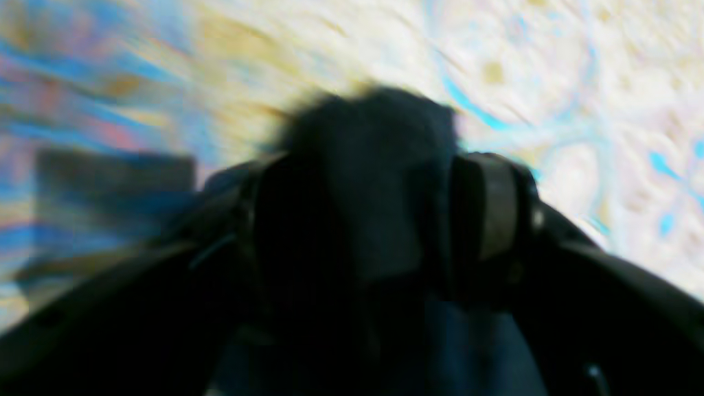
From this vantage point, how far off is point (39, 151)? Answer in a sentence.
Along the camera's viewing axis, point (39, 151) is 13 centimetres out.

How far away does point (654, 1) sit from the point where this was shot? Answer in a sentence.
Along the camera's viewing axis, point (654, 1) is 18 centimetres out.

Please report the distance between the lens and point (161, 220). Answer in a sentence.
The range from the camera to point (161, 220) is 13 centimetres.

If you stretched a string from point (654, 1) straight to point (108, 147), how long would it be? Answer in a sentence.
The segment joining point (654, 1) and point (108, 147) has a length of 25 centimetres.

